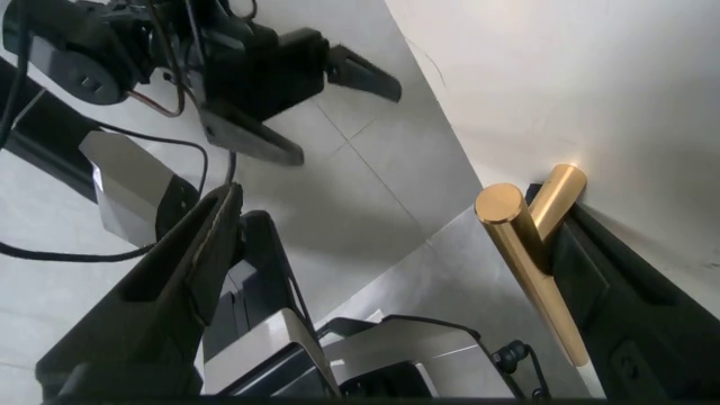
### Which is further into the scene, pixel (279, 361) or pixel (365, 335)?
pixel (365, 335)

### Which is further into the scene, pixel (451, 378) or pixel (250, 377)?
pixel (451, 378)

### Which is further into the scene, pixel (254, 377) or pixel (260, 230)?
pixel (260, 230)

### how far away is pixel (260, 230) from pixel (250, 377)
about 290 millimeters

